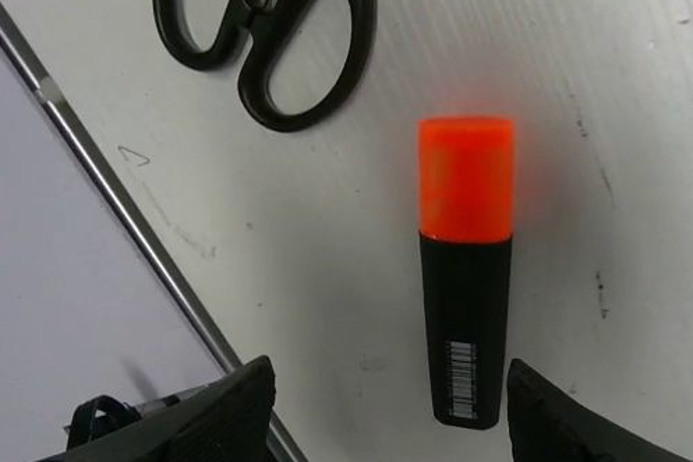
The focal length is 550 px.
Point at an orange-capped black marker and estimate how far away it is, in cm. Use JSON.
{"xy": [465, 151], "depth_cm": 14.3}
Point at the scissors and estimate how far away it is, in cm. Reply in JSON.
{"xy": [269, 18], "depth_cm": 15.1}
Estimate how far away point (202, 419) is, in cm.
9.9
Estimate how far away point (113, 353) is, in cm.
24.7
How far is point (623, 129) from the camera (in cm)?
14.4
